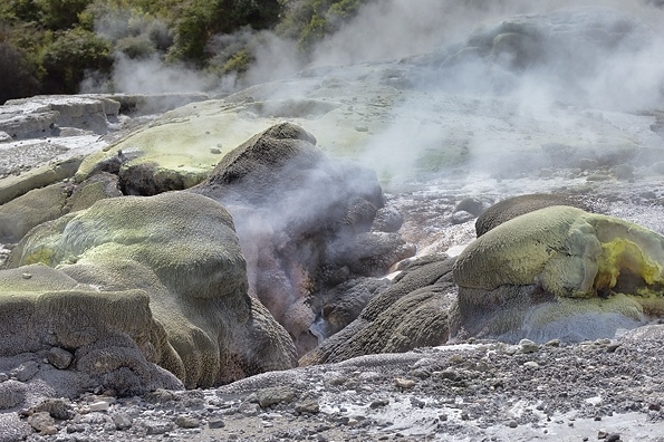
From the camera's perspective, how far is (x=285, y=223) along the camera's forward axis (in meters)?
7.88

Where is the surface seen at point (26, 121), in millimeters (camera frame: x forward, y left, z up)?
(12966, 3584, 1175)

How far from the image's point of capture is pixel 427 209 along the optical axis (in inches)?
344

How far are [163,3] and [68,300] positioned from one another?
66.0 feet

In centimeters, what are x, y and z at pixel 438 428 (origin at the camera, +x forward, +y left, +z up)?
(387, -37, -73)

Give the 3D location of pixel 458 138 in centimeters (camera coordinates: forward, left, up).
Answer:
(1018, -118, 77)

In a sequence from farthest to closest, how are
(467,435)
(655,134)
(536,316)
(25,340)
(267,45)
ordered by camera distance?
1. (267,45)
2. (655,134)
3. (536,316)
4. (25,340)
5. (467,435)

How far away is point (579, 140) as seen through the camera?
9.92m

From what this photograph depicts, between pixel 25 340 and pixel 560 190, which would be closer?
pixel 25 340

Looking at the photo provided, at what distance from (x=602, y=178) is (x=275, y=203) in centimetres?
263

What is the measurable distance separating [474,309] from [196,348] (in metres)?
1.45

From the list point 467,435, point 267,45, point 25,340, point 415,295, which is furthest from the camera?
point 267,45

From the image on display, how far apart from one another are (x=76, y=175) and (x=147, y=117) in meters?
4.19

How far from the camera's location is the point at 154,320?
4831 mm

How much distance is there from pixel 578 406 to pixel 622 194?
162 inches

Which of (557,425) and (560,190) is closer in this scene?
(557,425)

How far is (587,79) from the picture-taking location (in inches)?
466

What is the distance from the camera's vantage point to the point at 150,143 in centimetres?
958

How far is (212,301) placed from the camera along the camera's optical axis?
5857 mm

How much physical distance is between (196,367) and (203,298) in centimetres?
57

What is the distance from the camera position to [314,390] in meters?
4.35

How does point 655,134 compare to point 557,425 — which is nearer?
point 557,425

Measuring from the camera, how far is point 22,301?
451 cm
